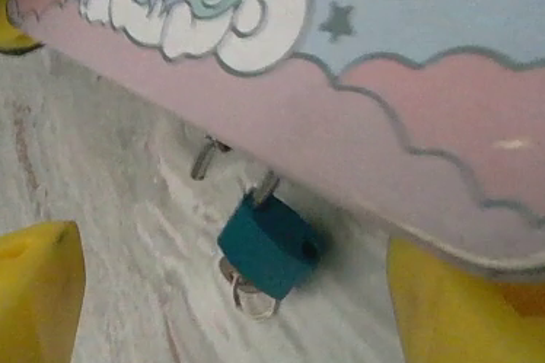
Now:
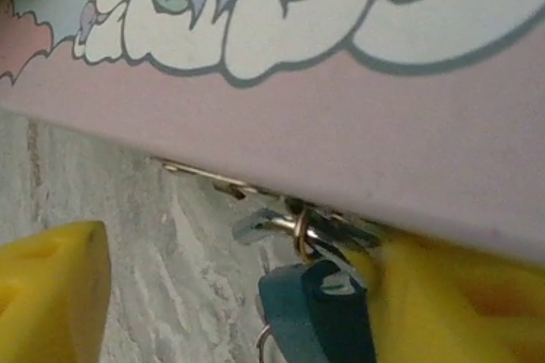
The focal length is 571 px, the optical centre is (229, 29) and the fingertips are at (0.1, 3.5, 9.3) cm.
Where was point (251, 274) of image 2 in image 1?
[232, 197]
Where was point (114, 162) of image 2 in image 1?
[104, 147]
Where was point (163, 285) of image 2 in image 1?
[163, 229]
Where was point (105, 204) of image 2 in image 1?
[102, 185]
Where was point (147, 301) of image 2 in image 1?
[152, 245]
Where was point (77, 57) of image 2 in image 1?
[81, 14]
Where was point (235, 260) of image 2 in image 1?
[218, 191]
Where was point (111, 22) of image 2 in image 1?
out of view
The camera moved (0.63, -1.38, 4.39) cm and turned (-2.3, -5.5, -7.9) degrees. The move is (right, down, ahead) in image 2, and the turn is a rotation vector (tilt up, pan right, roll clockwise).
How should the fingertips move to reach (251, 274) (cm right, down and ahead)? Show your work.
Same point in image 1: (232, 197)
Lens distortion: small
Without the rotation = (232, 197) rotated by (2.3, 5.5, 7.9) degrees = (265, 176)
Disparity in y = 176 - 274 = -98 px
Pixels from centre = 176 - 29 = 147 px
Depth = (focal length × move down - pixels from centre × move ahead) / disparity = (571 × (-1.38) - 147 × 4.39) / (-98) = (-787.98 - 645.33) / (-98) = -1433.31 / (-98) = 14.6 cm
Right of the camera = (x - centre x) × depth / focal length = (251 - 229) × 14.6 / 571 = 0.6 cm
Down from the camera = (y - centre y) × depth / focal length = (274 - 29) × 14.6 / 571 = 6.3 cm
Offset = (right, down, depth) - fingertips = (0.6, 6.3, 14.6) - (0.1, 3.5, 9.3) = (0.5, 2.8, 5.3) cm
Would closing now pinch that exact spot? no
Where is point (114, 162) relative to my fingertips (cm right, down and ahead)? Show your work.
Same point in image 1: (104, 147)
Lens distortion: small
Without the rotation = (104, 147) rotated by (2.3, 5.5, 7.9) degrees = (148, 107)
Disparity in y = 107 - 162 = -55 px
Pixels from centre = 107 - 29 = 78 px
Depth = (focal length × move down - pixels from centre × move ahead) / disparity = (571 × (-1.38) - 78 × 4.39) / (-55) = (-787.98 - 342.42) / (-55) = -1130.4 / (-55) = 20.6 cm
Right of the camera = (x - centre x) × depth / focal length = (114 - 229) × 20.6 / 571 = -4.1 cm
Down from the camera = (y - centre y) × depth / focal length = (162 - 29) × 20.6 / 571 = 4.8 cm
Offset = (right, down, depth) - fingertips = (-4.1, 4.8, 20.6) - (0.1, 3.5, 9.3) = (-4.2, 1.3, 11.3) cm
Would closing now pinch that exact spot? no
